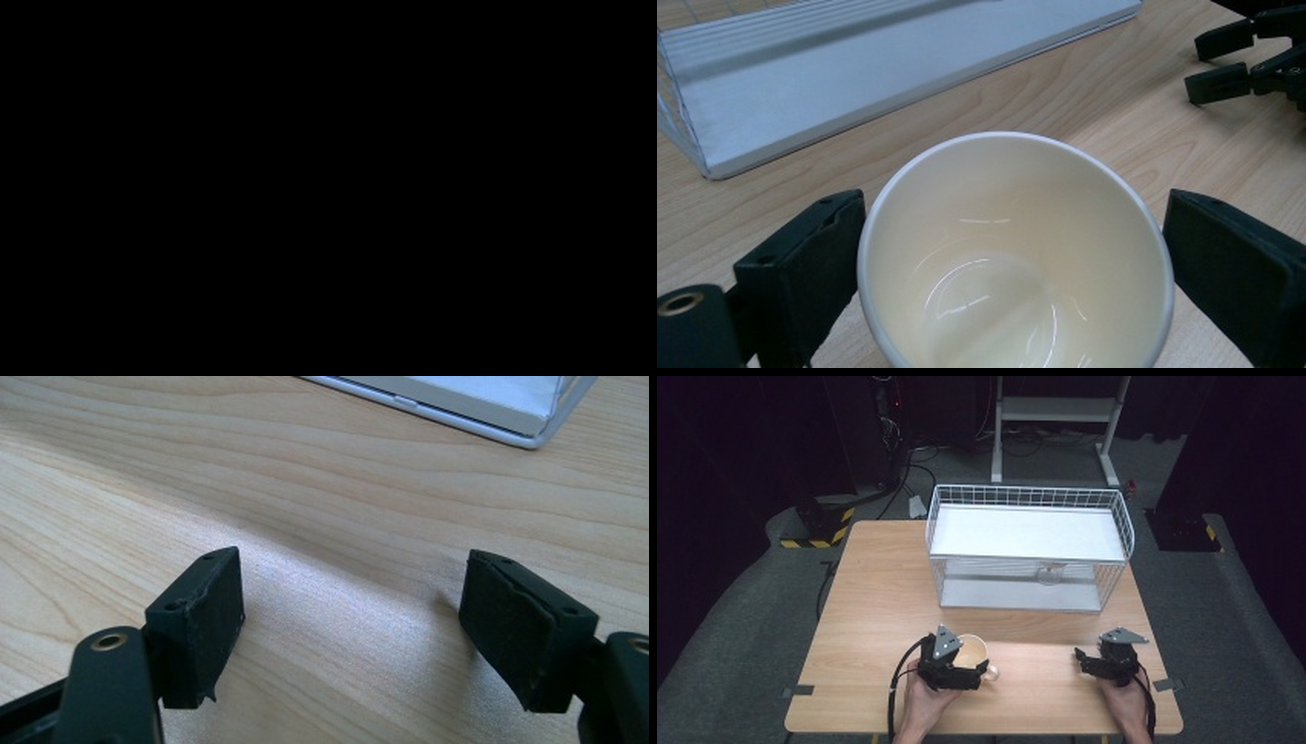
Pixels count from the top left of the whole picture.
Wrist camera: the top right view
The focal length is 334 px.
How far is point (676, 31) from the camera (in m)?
0.251
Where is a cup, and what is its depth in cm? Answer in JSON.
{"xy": [1017, 223], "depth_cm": 12.5}
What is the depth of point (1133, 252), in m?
0.094
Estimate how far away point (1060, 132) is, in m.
0.241
